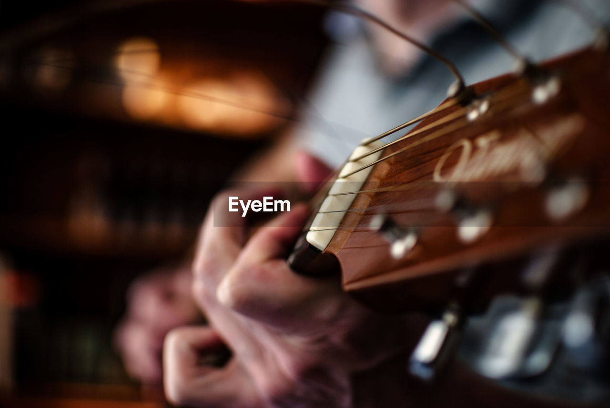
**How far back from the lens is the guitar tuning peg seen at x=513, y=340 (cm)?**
approximately 19 cm

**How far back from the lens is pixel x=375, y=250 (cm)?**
approximately 11 cm

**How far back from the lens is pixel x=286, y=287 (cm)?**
approximately 12 cm

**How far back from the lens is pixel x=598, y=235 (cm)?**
approximately 8 cm

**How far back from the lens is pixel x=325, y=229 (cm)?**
approximately 11 cm

